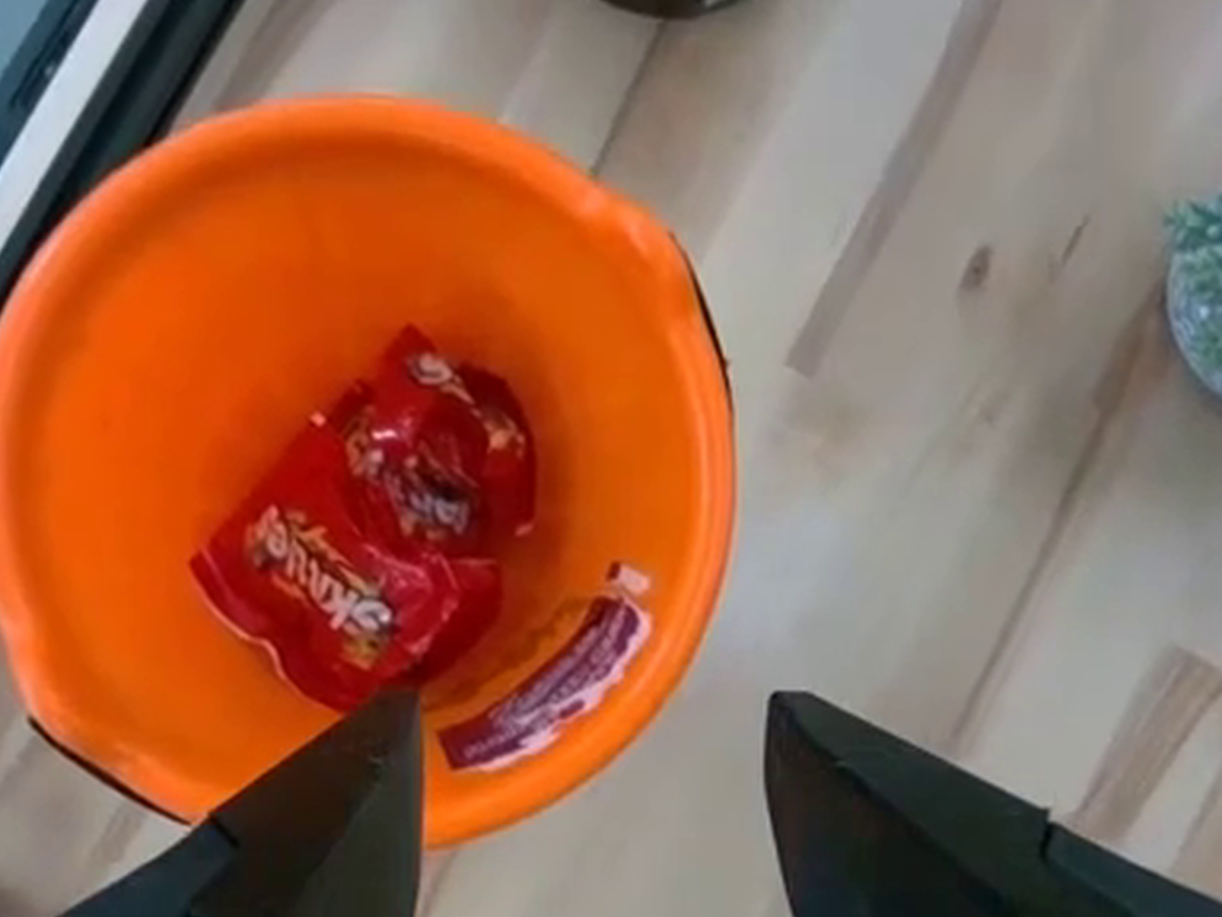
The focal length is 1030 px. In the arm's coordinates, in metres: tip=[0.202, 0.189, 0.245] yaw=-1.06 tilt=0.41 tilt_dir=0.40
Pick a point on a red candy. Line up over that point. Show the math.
Red candy: at (345, 571)
Going straight down, the gripper lands at: (514, 658)
Offset right in the image ≈ -0.048 m
Offset up in the image ≈ 0.025 m
Image right, in the arm's axes = (cos(yaw), sin(yaw)) = (cos(-1.06), sin(-1.06)) = (0.489, -0.872)
Image up, in the arm's axes = (-sin(yaw), cos(yaw)) = (0.872, 0.489)
Move = offset right × image right + offset up × image up = -0.048 × (0.489, -0.872) + 0.025 × (0.872, 0.489) = (-0.002, 0.054) m
Target = tip + move = (0.202, 0.189) + (-0.002, 0.054) = (0.200, 0.243) m
Distance to move = √((-0.002)² + 0.054²) = 0.054 m
Lined up to begin with (within 0.02 m)? 0.054 ≥ 0.02, so no
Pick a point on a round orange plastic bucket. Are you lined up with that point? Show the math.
Round orange plastic bucket: at (323, 224)
Going straight down, the gripper lands at: (514, 658)
Offset right in the image ≈ -0.049 m
Offset up in the image ≈ 0.110 m
Image right, in the arm's axes = (cos(yaw), sin(yaw)) = (cos(-1.06), sin(-1.06)) = (0.489, -0.872)
Image up, in the arm's axes = (-sin(yaw), cos(yaw)) = (0.872, 0.489)
Move = offset right × image right + offset up × image up = -0.049 × (0.489, -0.872) + 0.110 × (0.872, 0.489) = (0.072, 0.097) m
Target = tip + move = (0.202, 0.189) + (0.072, 0.097) = (0.274, 0.286) m
Distance to move = √(0.072² + 0.097²) = 0.121 m
Lined up (within 0.02 m)? 0.121 ≥ 0.02, so no
